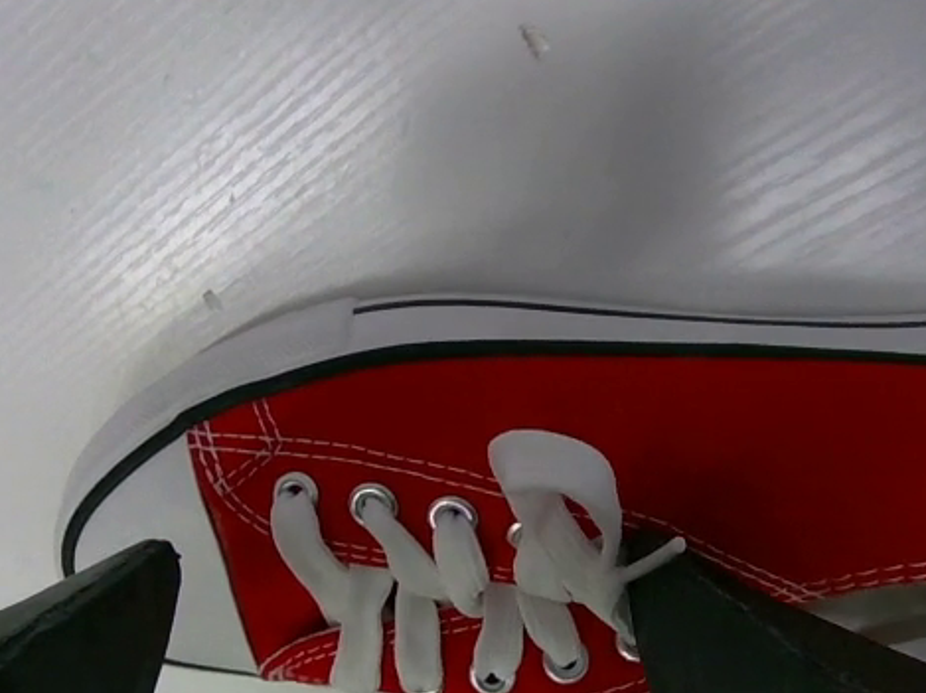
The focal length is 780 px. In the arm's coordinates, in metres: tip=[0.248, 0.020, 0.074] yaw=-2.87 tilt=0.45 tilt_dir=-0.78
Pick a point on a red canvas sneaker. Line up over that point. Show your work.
Red canvas sneaker: pixel (397, 488)
Where the gripper would land: (400, 547)
Error right in the picture: about -0.001 m
Error up in the picture: about 0.011 m
Picture right, in the arm's axes = (cos(yaw), sin(yaw)) = (cos(-2.87), sin(-2.87)) = (-0.963, -0.268)
Picture up, in the arm's axes = (-sin(yaw), cos(yaw)) = (0.268, -0.963)
Move = error right * picture right + error up * picture up = -0.001 * (-0.963, -0.268) + 0.011 * (0.268, -0.963) = (0.004, -0.010) m
Target = tip + move = (0.248, 0.020) + (0.004, -0.010) = (0.252, 0.010) m
Distance to move = sqrt(0.004^2 + (-0.010)^2) = 0.011 m
Lined up before the move (within 0.02 m)? 0.011 < 0.02, so yes
